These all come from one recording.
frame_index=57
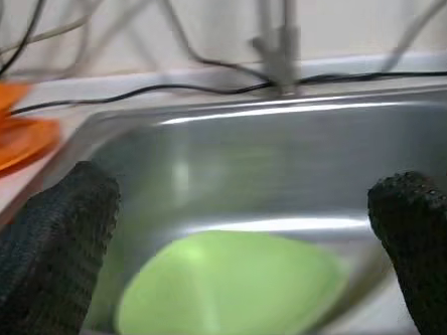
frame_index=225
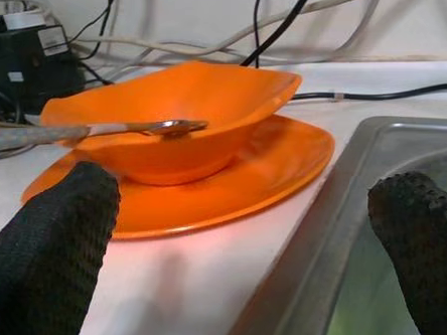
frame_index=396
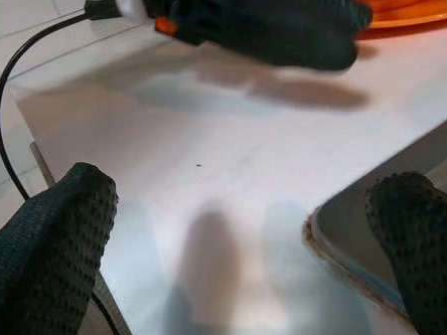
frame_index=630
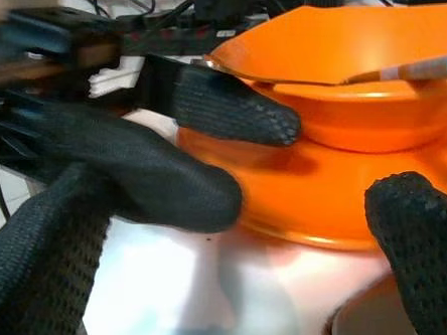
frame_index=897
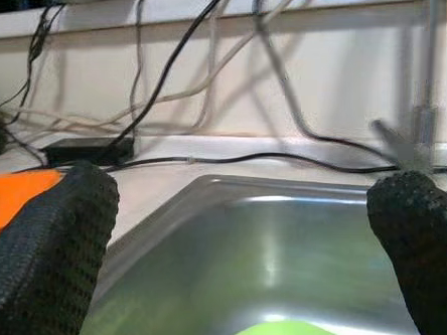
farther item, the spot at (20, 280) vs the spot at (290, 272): The spot at (290, 272)
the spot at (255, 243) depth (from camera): 46.7 centimetres
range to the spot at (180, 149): 60.8 centimetres
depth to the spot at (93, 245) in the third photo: 8.4 centimetres
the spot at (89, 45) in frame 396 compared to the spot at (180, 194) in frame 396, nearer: The spot at (180, 194) in frame 396
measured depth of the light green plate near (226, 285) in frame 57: 46.7 centimetres
